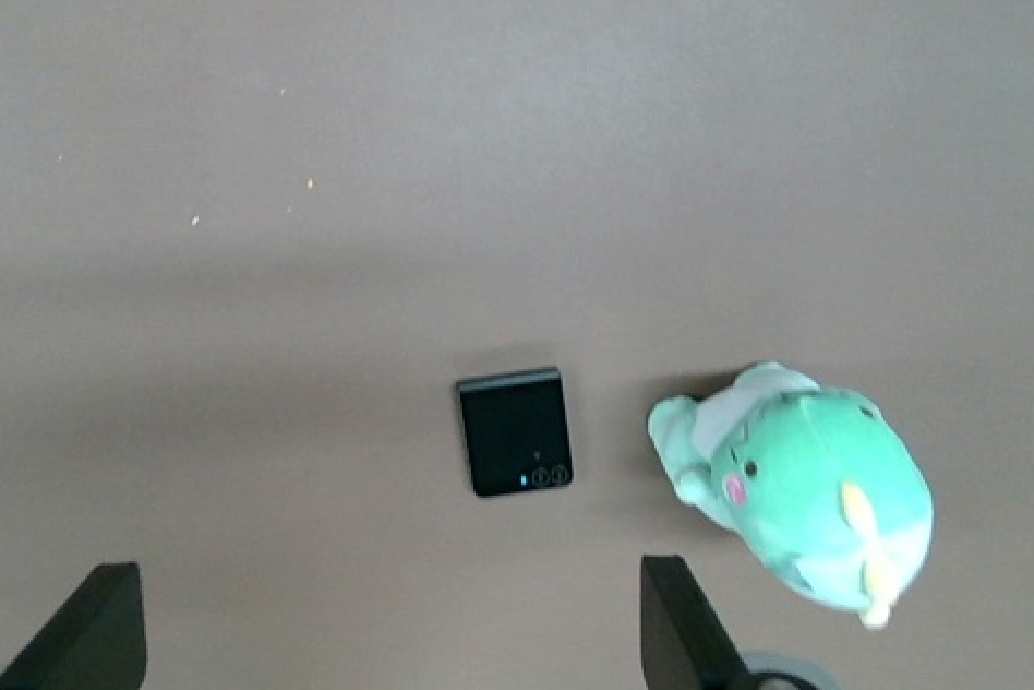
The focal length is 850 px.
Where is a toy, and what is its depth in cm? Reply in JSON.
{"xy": [795, 461], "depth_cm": 41.8}
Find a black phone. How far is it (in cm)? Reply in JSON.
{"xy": [513, 411], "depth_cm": 57.8}
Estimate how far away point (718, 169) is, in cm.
56.7
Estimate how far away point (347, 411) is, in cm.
58.6
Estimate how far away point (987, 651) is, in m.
0.615
